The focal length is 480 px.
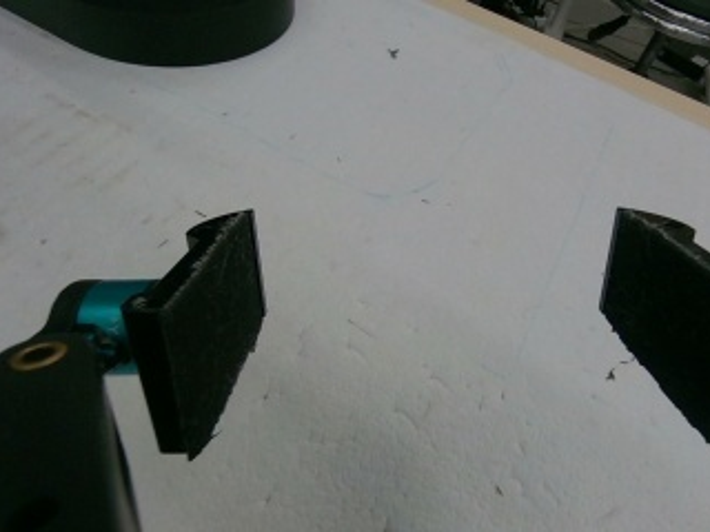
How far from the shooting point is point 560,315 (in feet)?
0.694

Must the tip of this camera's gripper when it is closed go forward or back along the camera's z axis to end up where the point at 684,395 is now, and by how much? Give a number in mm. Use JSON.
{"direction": "back", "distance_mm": 28}

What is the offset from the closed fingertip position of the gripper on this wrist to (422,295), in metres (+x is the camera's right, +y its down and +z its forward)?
(0.012, 0.005, 0.099)

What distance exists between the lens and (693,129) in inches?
12.50

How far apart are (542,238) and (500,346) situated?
0.072 m

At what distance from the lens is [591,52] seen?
161.7 centimetres

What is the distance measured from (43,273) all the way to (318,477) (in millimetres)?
133

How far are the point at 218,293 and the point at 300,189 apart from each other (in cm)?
15.4

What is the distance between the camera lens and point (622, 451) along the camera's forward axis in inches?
6.95

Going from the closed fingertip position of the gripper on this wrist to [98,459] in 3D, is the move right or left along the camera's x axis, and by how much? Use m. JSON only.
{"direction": "left", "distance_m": 0.046}

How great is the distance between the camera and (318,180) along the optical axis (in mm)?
245

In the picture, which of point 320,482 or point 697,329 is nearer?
point 697,329

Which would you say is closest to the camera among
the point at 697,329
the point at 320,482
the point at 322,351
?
the point at 697,329

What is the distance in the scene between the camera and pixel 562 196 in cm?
26.1

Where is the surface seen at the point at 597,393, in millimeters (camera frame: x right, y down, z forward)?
(100, 53, 190)

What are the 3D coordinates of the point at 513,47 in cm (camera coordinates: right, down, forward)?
(11.9, -16.4, 35.3)

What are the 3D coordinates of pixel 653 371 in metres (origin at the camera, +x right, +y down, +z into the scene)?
(0.060, 0.021, 0.091)

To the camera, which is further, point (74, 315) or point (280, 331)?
point (280, 331)

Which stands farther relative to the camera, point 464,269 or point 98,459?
point 464,269

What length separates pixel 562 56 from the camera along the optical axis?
0.359m

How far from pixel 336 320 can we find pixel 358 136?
119 mm

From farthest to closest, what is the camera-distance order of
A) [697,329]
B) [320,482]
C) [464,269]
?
[464,269], [320,482], [697,329]

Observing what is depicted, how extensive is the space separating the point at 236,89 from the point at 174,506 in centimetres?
21.7

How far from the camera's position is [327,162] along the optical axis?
0.253 metres

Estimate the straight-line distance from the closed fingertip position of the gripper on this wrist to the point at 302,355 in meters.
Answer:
0.089

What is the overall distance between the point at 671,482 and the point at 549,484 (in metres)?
0.050

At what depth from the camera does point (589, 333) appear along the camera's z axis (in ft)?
0.680
